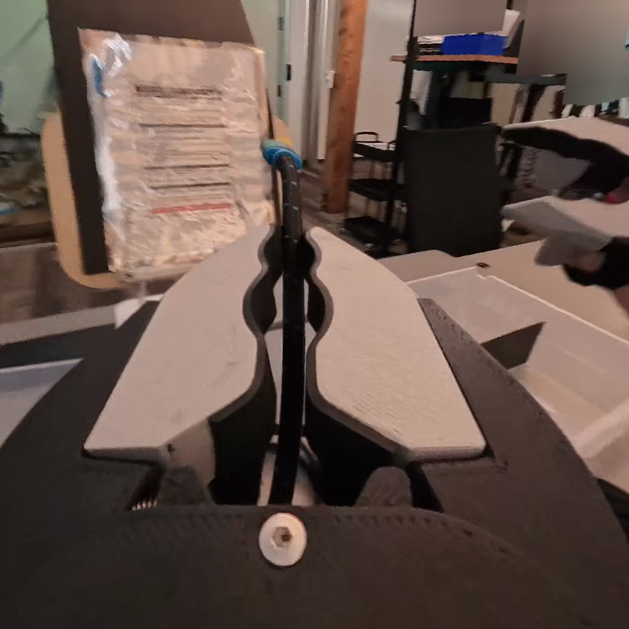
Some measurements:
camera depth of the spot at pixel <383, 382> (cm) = 7.8
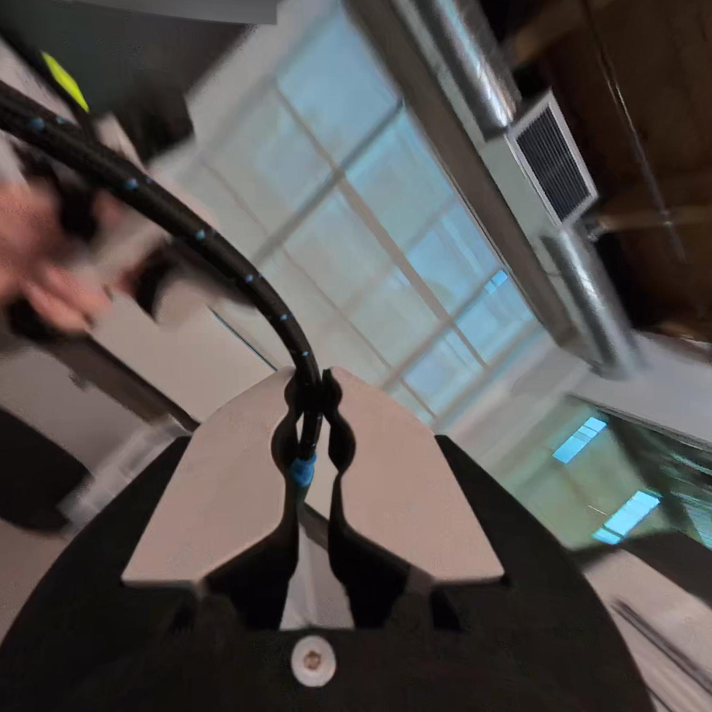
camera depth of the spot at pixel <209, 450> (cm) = 8.6
